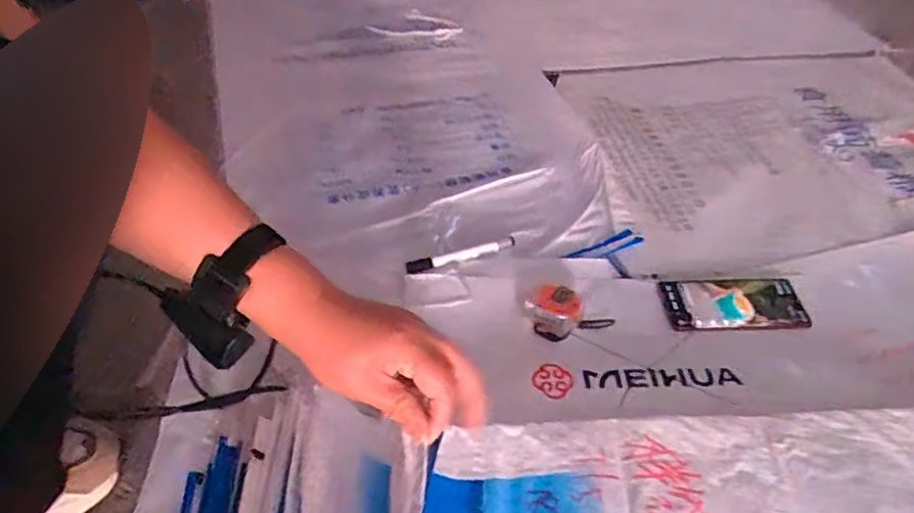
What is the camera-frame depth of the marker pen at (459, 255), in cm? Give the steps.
Edges: (405, 269), (515, 242)
Real size across the line of sight: about 14.3 cm
Size in the image = sqrt((515 - 405)^2 + (269 - 242)^2) = 113 px
Focal length: about 610 px
Depth = focal length * real size / size in the image = 610 * 14.3 / 113 = 77.2 cm
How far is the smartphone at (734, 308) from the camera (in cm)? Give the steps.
Edges: (661, 305), (801, 302)
Real size across the line of sight: about 16.9 cm
Size in the image = sqrt((801 - 661)^2 + (305 - 302)^2) = 140 px
Depth = focal length * real size / size in the image = 610 * 16.9 / 140 = 73.6 cm
